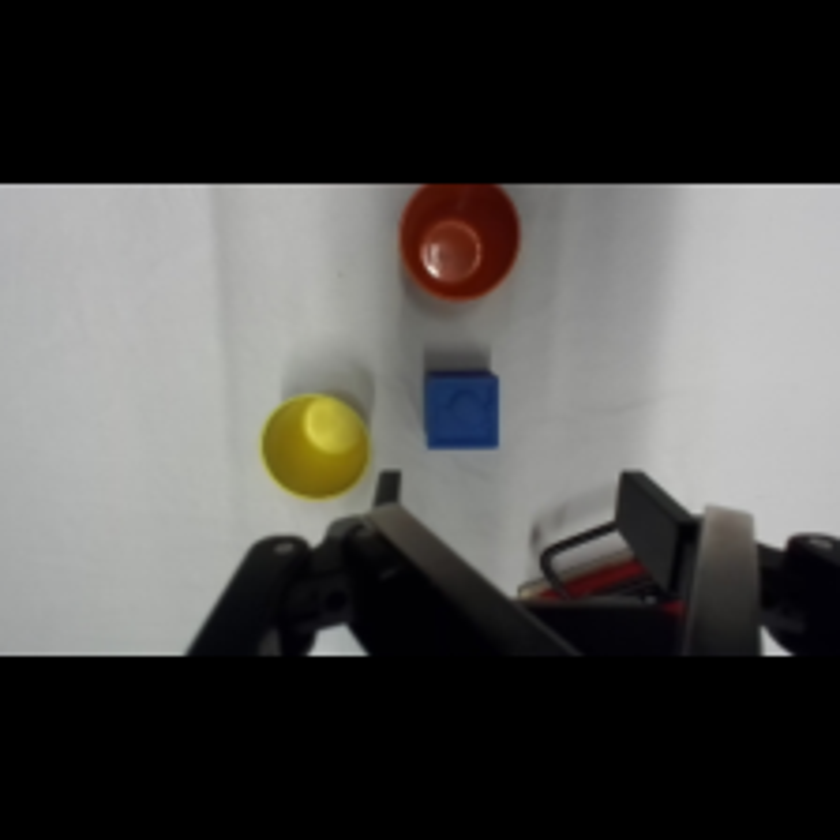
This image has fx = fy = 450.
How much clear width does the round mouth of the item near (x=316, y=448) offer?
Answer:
3 inches.
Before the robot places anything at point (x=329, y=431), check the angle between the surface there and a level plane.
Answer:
3 degrees.
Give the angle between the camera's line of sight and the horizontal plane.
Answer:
78 degrees.
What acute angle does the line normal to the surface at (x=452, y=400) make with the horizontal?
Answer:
88 degrees.
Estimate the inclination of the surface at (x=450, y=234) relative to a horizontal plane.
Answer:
5 degrees.
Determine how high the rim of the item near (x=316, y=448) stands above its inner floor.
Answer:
3 inches.
